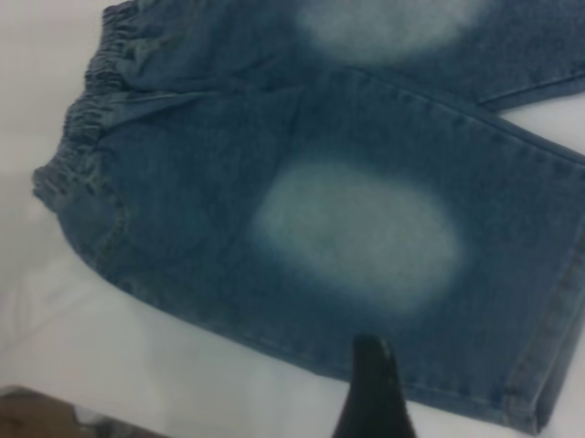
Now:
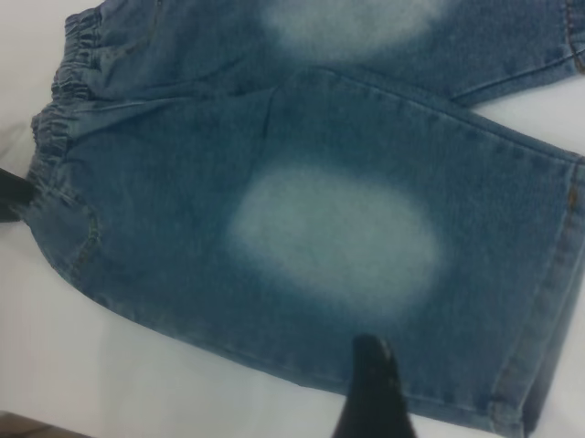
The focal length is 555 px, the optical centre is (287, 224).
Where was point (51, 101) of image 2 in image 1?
[84, 90]
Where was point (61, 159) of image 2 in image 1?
[92, 147]
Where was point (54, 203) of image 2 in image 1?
[80, 190]
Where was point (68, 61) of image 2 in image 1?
[103, 50]
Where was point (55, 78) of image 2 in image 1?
[89, 65]
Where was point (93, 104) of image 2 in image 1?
[127, 95]
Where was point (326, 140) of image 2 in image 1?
[353, 138]
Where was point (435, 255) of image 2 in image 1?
[455, 252]
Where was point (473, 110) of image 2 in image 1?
[500, 115]
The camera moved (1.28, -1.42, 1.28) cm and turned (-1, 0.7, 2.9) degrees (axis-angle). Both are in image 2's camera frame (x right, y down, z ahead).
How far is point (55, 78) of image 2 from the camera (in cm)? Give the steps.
Same point in image 1: (89, 65)
Lens distortion: small
Without the rotation = (89, 65) rotated by (1, -0.7, -2.9) degrees = (72, 64)
Shift in x = 72 - 55 = 17 px
Pixels from centre = 72 - 287 = -215 px
Depth = (focal length × move right - pixels from centre × move ahead) / shift = (555 × 1.28 - (-215) × 1.28) / 17 = (710.4 - (-275.2)) / 17 = 985.6 / 17 = 58.0 cm
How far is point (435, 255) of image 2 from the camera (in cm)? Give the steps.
Same point in image 1: (455, 252)
Lens distortion: small
Without the rotation = (455, 252) rotated by (1, -0.7, -2.9) degrees = (448, 234)
Shift in y = 234 - 255 = -21 px
Pixels from centre = 234 - 224 = 10 px
Depth = (focal length × move down - pixels from centre × move ahead) / shift = (555 × (-1.42) - 10 × 1.28) / (-21) = (-788.1 - 12.8) / (-21) = -800.9 / (-21) = 38.1 cm
